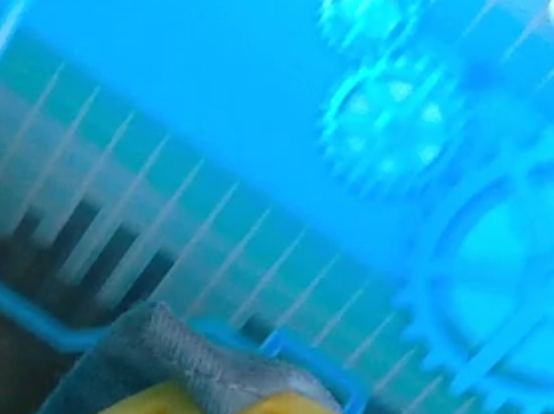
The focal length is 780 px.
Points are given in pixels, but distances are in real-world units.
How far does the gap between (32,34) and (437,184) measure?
37.5 centimetres

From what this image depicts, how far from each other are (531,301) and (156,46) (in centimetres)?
39.9

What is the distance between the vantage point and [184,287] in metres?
0.74

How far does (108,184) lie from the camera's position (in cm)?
70.7

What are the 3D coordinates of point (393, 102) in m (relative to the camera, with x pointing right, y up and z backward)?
(0.097, 0.088, -0.658)

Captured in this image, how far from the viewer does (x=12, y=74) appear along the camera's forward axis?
672 mm

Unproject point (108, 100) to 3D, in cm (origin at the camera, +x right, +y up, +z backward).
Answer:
(-15.0, 9.5, -67.5)

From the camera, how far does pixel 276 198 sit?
700 mm

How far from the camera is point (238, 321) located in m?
0.75

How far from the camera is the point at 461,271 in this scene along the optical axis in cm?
71.2

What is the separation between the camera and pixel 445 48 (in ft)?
2.09

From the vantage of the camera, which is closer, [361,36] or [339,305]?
[361,36]

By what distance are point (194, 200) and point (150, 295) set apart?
0.11m

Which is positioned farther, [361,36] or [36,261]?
[36,261]

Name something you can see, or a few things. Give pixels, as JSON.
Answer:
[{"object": "blue cloth", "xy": [166, 349]}]

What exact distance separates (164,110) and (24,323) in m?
0.27

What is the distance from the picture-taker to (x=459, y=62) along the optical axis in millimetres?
641
